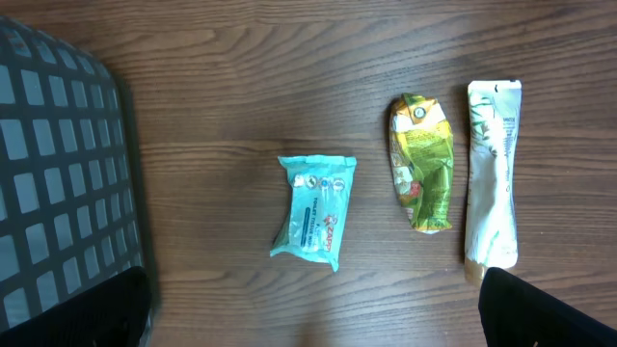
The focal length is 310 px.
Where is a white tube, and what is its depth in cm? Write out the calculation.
Pixel: (492, 250)
Opposite edges: (469, 182), (512, 182)
Span in pixels = 512 - 469 = 43 px
Physical span: about 4.4 cm
Distance from the camera = focal length * physical span / span in pixels = 310 * 4.4 / 43 = 31.7 cm
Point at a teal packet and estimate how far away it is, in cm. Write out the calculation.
Pixel: (320, 173)
Opposite edges: (308, 261), (318, 155)
Span in pixels = sqrt((318 - 308)^2 + (261 - 155)^2) = 106 px
Physical span: about 12.6 cm
Distance from the camera = focal length * physical span / span in pixels = 310 * 12.6 / 106 = 36.8 cm
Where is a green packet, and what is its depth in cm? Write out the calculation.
Pixel: (420, 131)
Opposite edges: (419, 96), (425, 233)
Span in pixels = sqrt((425 - 419)^2 + (233 - 96)^2) = 137 px
Physical span: about 13.1 cm
Distance from the camera = focal length * physical span / span in pixels = 310 * 13.1 / 137 = 29.6 cm
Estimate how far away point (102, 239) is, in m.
0.284
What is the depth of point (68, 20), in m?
0.358
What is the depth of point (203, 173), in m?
0.375
